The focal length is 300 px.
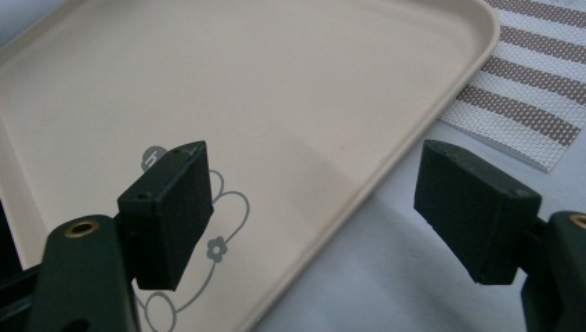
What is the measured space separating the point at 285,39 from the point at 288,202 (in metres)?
0.12

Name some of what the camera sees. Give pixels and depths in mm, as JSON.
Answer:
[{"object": "placemat", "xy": [532, 104], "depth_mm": 136}]

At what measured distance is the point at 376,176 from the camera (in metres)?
0.13

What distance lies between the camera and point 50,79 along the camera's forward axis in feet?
0.87

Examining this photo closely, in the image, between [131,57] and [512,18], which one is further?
[131,57]

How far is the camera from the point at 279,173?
0.15m

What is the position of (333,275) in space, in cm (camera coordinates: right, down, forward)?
(1.7, 4.6, 12.6)

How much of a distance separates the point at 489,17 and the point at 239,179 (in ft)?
0.50

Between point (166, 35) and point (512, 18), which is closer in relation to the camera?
point (512, 18)

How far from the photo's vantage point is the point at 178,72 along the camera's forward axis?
0.716ft

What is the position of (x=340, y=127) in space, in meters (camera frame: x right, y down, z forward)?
(0.025, -0.020, 0.157)

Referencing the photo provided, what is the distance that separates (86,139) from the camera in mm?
212

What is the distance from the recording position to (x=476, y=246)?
76 mm

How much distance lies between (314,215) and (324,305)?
0.124 ft

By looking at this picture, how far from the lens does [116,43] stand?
0.868 ft

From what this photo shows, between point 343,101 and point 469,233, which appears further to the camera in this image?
point 343,101

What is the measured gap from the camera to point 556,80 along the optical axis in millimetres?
139

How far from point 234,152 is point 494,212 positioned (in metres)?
0.13
